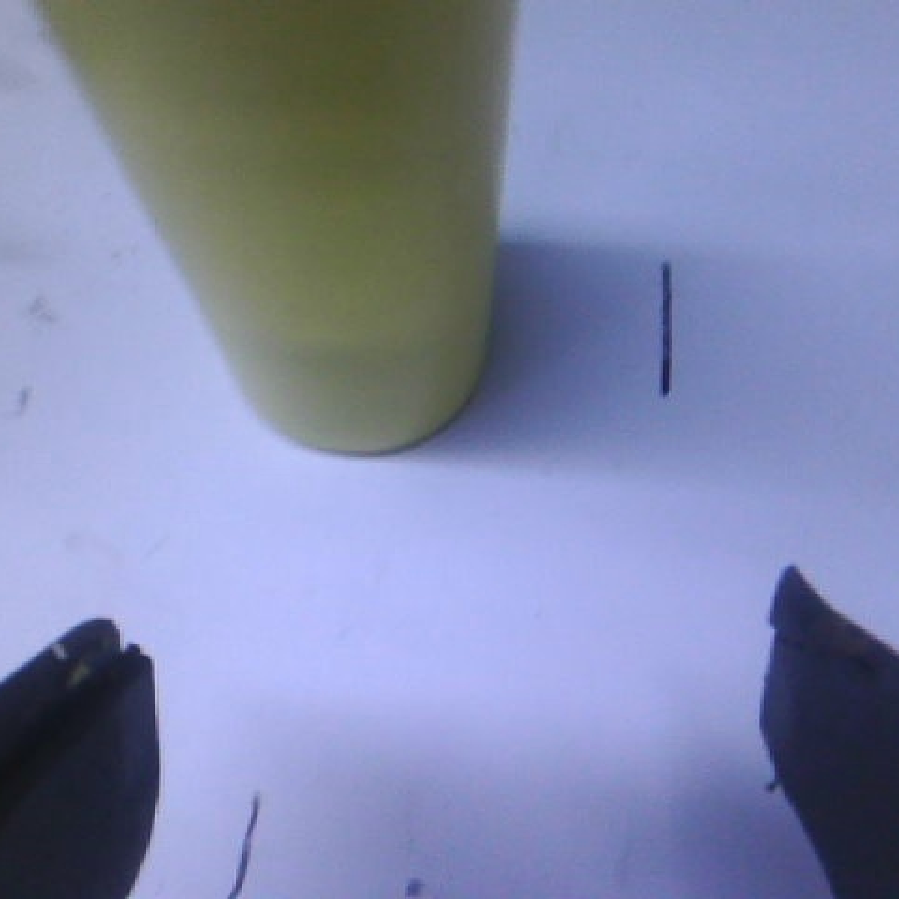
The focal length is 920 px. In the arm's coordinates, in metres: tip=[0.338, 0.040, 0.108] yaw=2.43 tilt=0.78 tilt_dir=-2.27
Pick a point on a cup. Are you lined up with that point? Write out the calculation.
Cup: pixel (309, 145)
Going straight down, the gripper lands at: (464, 749)
Gap right in the picture ≈ -0.016 m
Gap up in the picture ≈ 0.060 m
Picture right, in the arm's axes = (cos(yaw), sin(yaw)) = (cos(2.43), sin(2.43)) = (-0.757, 0.653)
Picture up, in the arm's axes = (-sin(yaw), cos(yaw)) = (-0.653, -0.757)
Move = gap right × picture right + gap up × picture up = -0.016 × (-0.757, 0.653) + 0.060 × (-0.653, -0.757) = (-0.027, -0.056) m
Target = tip + move = (0.338, 0.040) + (-0.027, -0.056) = (0.311, -0.016) m
Distance to move = √((-0.027)² + (-0.056)²) = 0.062 m
Lined up (within 0.02 m)? 0.062 ≥ 0.02, so no
